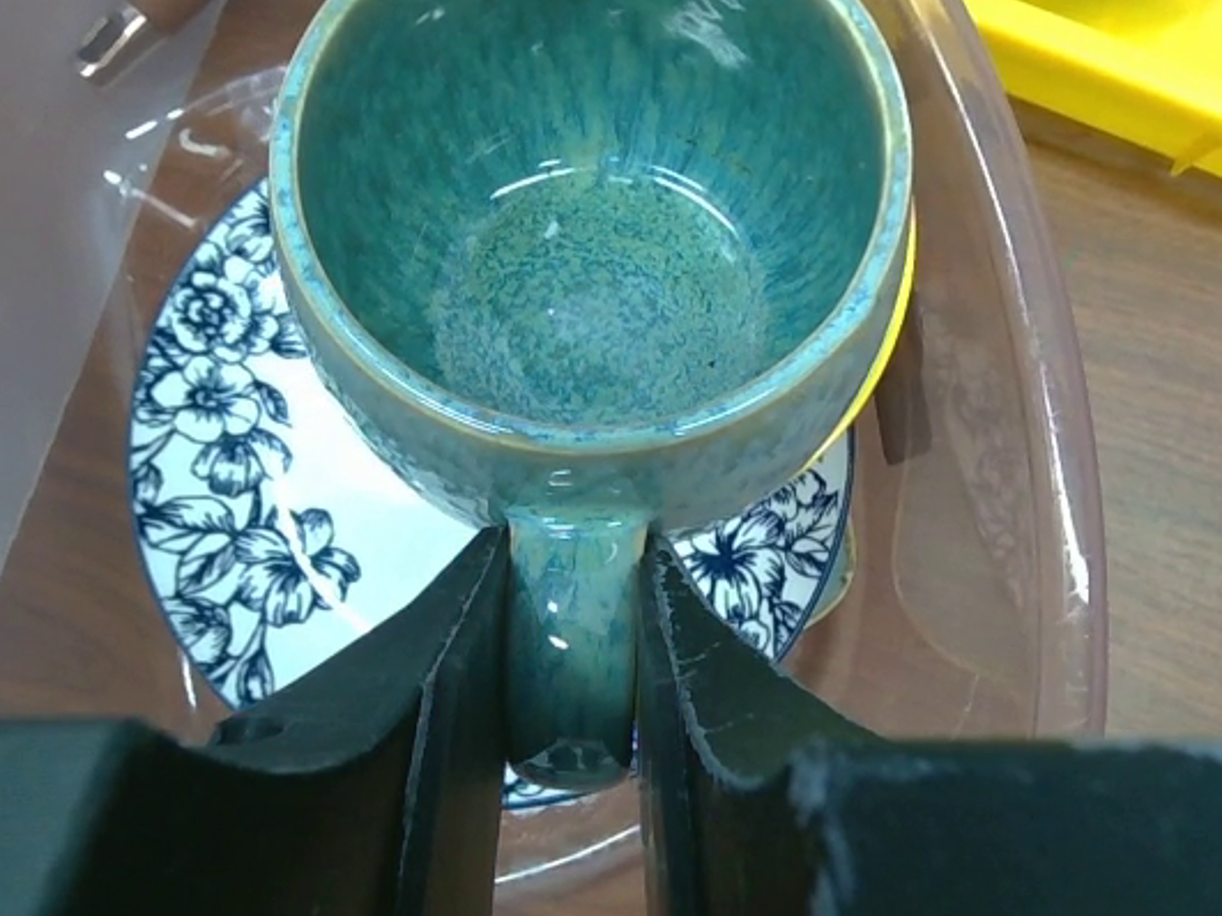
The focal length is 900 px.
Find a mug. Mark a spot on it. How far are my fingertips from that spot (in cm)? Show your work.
Where the fingertips would meet: pixel (574, 554), depth ~ 14.8 cm
Mug: pixel (592, 134), depth ~ 17.2 cm
Ahead = object depth - fingertip depth = 17.2 - 14.8 = 2.4 cm
Right of the fingertips ~ 0.2 cm
Down from the fingertips ~ -7.6 cm
Total distance = sqrt(ahead**2 + right**2 + down**2) = sqrt(2.4**2 + 0.2**2 + (-7.6)**2) = 8.0 cm
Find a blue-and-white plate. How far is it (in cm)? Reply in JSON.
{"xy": [284, 542], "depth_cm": 27.2}
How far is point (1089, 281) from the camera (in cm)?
32.8
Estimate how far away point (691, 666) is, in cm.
9.0
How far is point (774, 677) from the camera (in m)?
0.088
